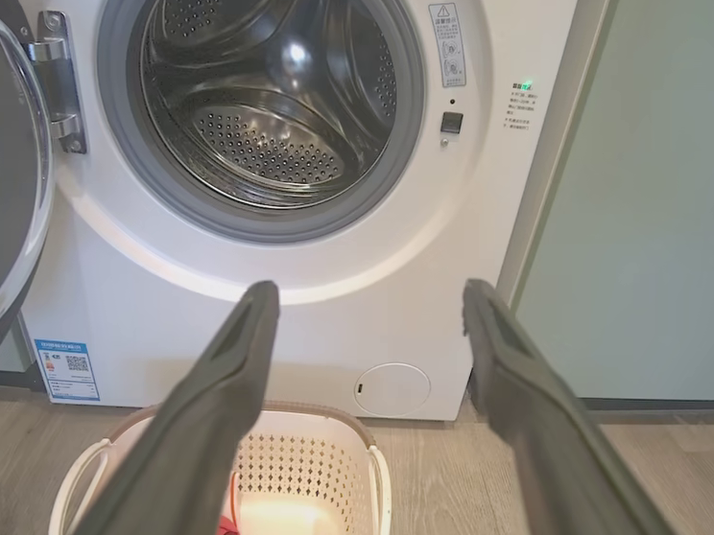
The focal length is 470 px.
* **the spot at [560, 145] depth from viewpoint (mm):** 507
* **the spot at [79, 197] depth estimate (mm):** 538
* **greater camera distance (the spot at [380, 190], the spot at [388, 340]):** spot at [388, 340]
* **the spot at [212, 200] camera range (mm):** 562
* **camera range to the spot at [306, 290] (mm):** 616
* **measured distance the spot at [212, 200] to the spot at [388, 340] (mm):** 289
